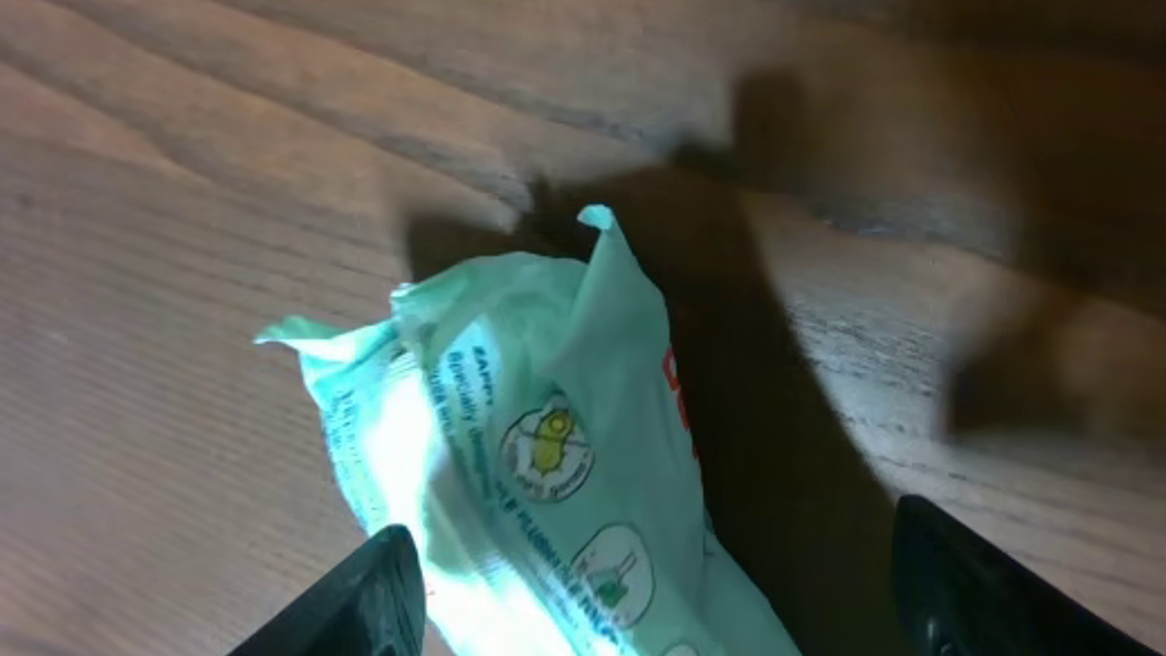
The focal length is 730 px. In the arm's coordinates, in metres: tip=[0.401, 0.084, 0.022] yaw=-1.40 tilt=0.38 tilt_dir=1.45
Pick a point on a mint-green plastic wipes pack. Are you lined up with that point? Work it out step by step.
Mint-green plastic wipes pack: at (499, 401)
Going straight down, the gripper lands at: (634, 574)
Offset right in the picture: about -0.017 m
Offset up in the picture: about 0.022 m
Picture right, in the arm's axes = (cos(yaw), sin(yaw)) = (cos(-1.40), sin(-1.40)) = (0.170, -0.985)
Picture up, in the arm's axes = (-sin(yaw), cos(yaw)) = (0.985, 0.170)
Move = offset right * picture right + offset up * picture up = -0.017 * (0.170, -0.985) + 0.022 * (0.985, 0.170) = (0.019, 0.020) m
Goal = tip + move = (0.401, 0.084) + (0.019, 0.020) = (0.420, 0.104) m
Length of the move = sqrt(0.019^2 + 0.020^2) = 0.028 m
Lined up (within 0.02 m)? 0.028 >= 0.02, so no
